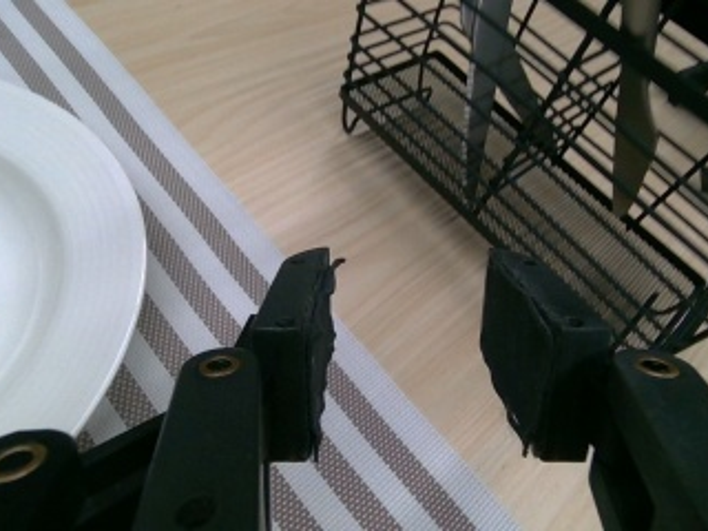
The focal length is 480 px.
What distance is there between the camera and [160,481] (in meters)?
0.052

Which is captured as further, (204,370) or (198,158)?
(198,158)

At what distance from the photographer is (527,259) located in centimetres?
9.4

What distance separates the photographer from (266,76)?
29.5 cm

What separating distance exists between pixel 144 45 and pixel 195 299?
175 millimetres

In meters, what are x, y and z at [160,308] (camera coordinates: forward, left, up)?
(0.207, 0.083, -0.018)

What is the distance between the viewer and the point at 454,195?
0.760 feet

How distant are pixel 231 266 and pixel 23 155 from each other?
0.310 ft

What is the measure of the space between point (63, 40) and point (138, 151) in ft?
0.314

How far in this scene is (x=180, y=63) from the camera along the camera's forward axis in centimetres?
28.6

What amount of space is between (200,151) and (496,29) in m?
0.157

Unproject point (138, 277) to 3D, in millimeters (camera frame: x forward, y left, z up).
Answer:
(175, 78, -4)

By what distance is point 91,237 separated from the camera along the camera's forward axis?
0.606ft

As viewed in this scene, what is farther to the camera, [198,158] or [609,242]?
[609,242]

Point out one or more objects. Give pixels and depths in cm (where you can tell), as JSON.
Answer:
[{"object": "plate", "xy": [1, 255], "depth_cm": 19.8}, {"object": "basket", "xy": [585, 189]}]

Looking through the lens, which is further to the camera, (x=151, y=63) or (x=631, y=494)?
(x=151, y=63)

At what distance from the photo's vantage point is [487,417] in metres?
0.210

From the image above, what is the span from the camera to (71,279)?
178 mm
